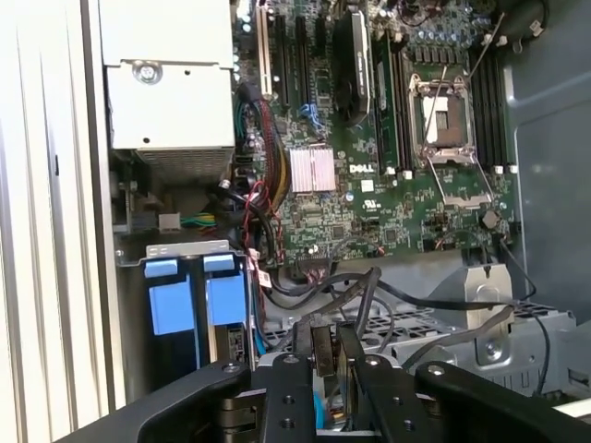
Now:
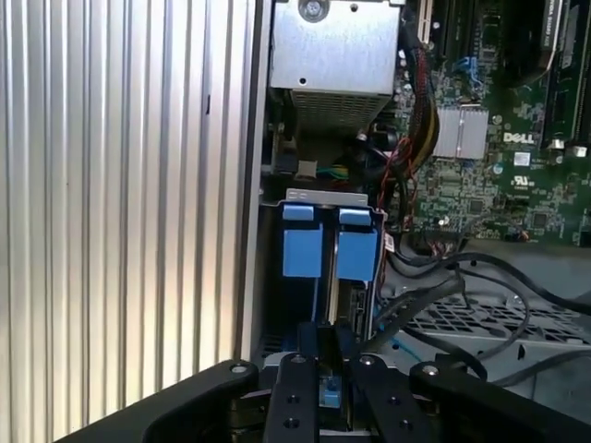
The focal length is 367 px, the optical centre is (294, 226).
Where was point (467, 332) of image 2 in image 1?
hidden
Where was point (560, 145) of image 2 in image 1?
[392, 171]
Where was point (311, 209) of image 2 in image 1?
[174, 262]
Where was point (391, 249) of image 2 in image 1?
[268, 285]
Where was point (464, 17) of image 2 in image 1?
[299, 71]
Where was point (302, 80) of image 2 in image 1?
[145, 140]
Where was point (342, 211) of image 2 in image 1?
[205, 260]
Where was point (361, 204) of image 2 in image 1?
[223, 249]
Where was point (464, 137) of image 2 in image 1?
[317, 173]
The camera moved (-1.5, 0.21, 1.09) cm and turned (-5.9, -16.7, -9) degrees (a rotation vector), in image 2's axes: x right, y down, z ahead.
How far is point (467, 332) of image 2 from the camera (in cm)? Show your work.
Same point in image 1: hidden, so can't triangulate
Depth ≈ 26.5 cm
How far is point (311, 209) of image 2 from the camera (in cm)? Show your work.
Same point in image 1: (174, 262)
Lens distortion: small
Corrected for the turn = (174, 262) rotated by (5.9, 16.7, 9) degrees = (284, 213)
Parallax in x = 284 − 311 = -27 px
Pixels from centre = 284 − 294 = -10 px
Depth = (focal length × move right − pixels from centre × move ahead) ÷ parallax = (367 × (-1.5) − (-10) × 1.09) ÷ (-27) = (-550.5 − (-10.9)) ÷ (-27) = -539.6 ÷ (-27) = 20.0 cm
